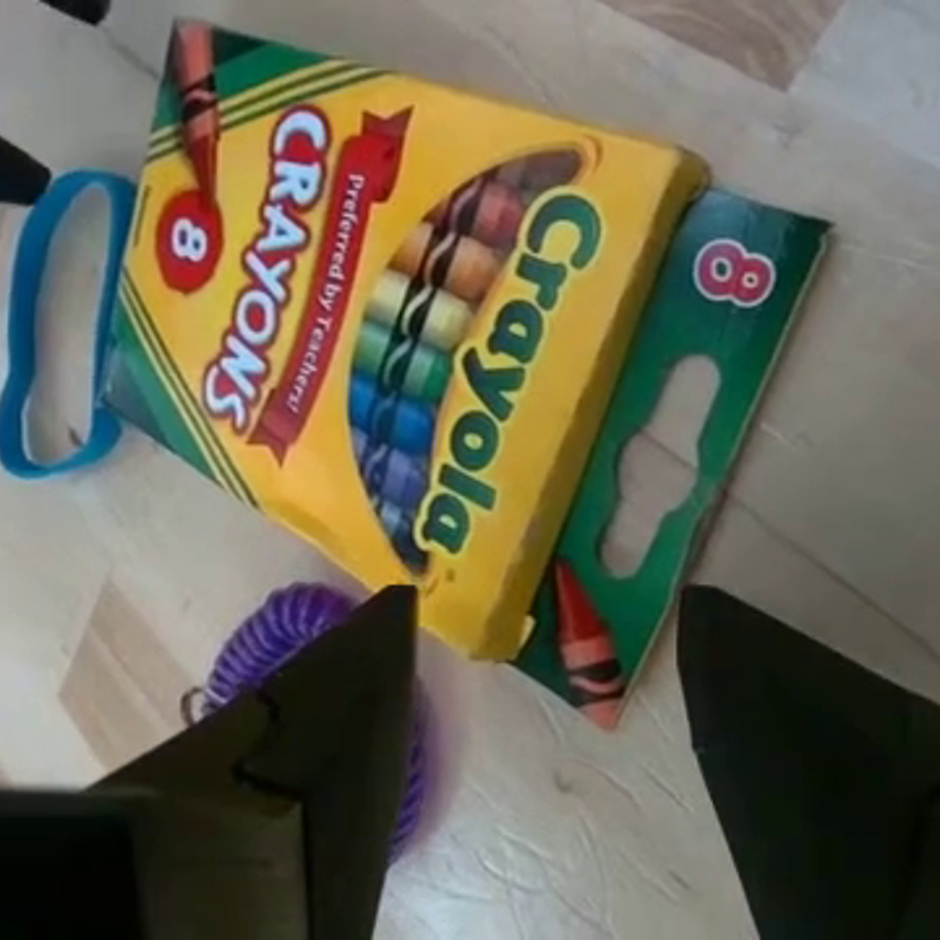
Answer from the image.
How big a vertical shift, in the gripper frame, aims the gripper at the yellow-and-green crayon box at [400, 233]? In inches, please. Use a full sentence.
In the wrist camera image, the vertical offset of the yellow-and-green crayon box at [400, 233] from the gripper's pointing line is 1.8 in up.

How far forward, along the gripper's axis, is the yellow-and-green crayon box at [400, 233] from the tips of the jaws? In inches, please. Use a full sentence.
Along the tool axis, the yellow-and-green crayon box at [400, 233] sits beyond the tool tip by 1.1 in.

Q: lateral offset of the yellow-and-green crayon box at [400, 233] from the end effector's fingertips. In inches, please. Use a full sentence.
Seen from the wrist camera, the yellow-and-green crayon box at [400, 233] is offset from the fingertips by 0.8 in to the left.

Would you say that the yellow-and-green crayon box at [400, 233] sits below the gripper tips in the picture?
No.

